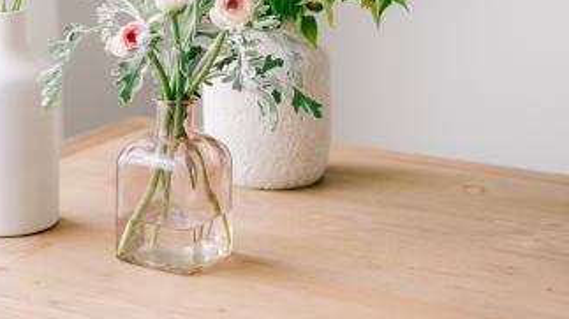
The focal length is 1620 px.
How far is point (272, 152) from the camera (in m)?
1.85
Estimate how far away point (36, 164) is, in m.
1.68
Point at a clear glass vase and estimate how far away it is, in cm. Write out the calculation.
Location: (173, 196)
Opposite edges: (173, 272), (175, 103)
Apparent size = sqrt((175 - 173)^2 + (272 - 103)^2) = 169 px
Actual size ≈ 16.9 cm
Distance = focal length * actual size / apparent size = 1620 * 16.9 / 169 = 162.0 cm
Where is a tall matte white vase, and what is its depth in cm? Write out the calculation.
Location: (4, 138)
Opposite edges: (0, 13), (7, 235)
Apparent size = sqrt((7 - 0)^2 + (235 - 13)^2) = 222 px
Actual size ≈ 22.9 cm
Distance = focal length * actual size / apparent size = 1620 * 22.9 / 222 = 167.1 cm
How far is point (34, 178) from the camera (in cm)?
168.1
